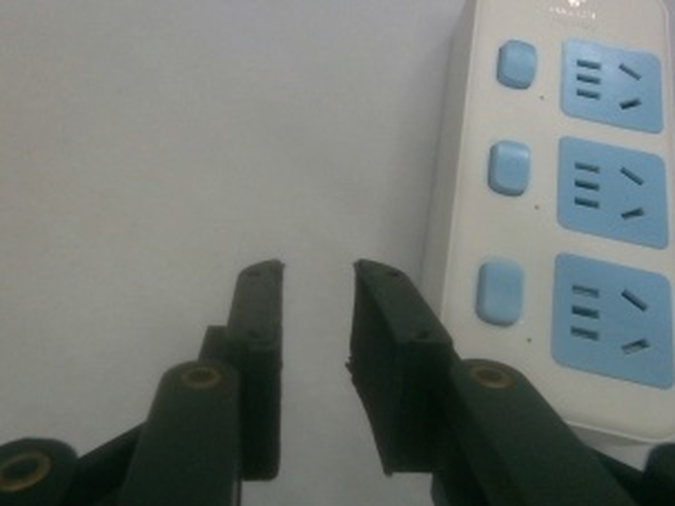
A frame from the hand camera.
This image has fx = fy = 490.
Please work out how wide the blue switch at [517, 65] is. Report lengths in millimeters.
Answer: I'd estimate 13 millimeters.
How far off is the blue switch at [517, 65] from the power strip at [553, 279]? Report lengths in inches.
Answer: ~3.0 inches
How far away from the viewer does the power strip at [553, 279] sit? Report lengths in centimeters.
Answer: Maybe 14.1 centimeters.
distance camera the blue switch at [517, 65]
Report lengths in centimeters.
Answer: The depth is 16.4 centimeters.
